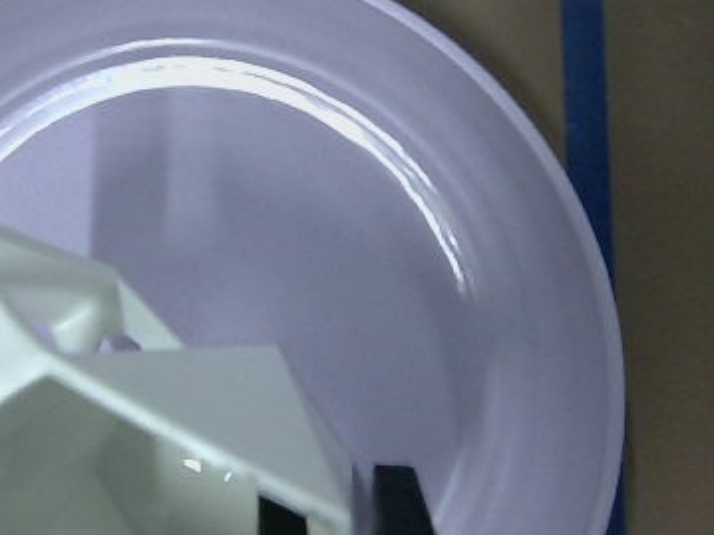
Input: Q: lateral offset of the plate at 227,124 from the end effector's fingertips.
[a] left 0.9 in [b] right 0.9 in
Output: a
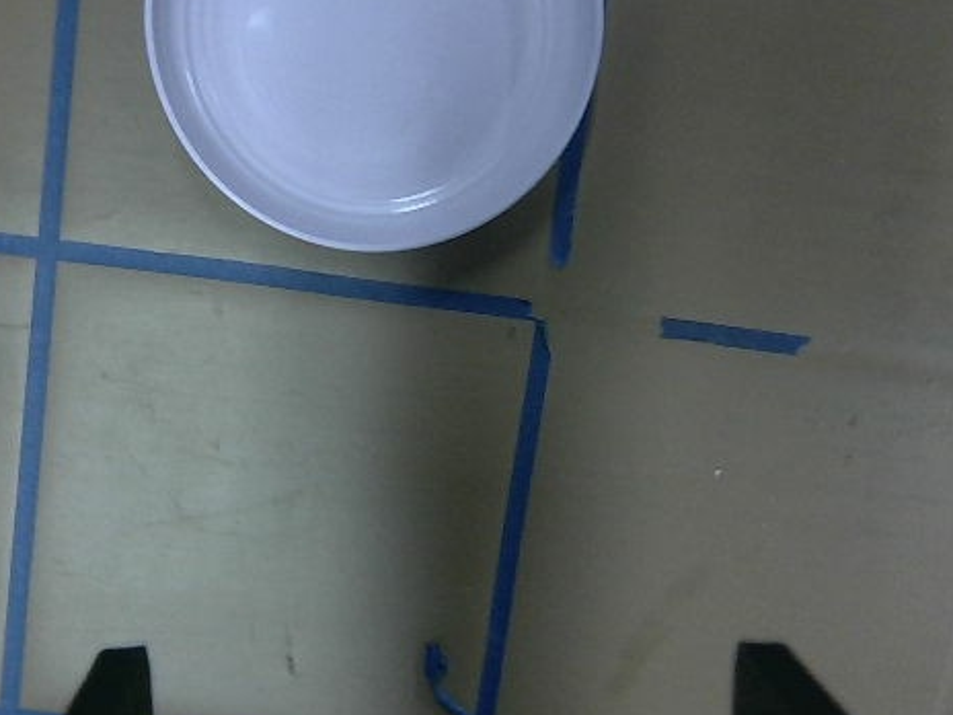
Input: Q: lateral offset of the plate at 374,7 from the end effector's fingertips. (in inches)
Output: left 0.5 in
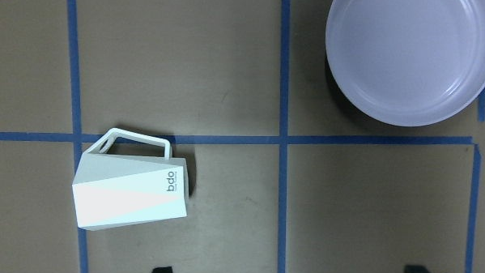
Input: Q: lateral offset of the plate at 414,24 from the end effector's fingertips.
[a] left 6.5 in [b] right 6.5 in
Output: b
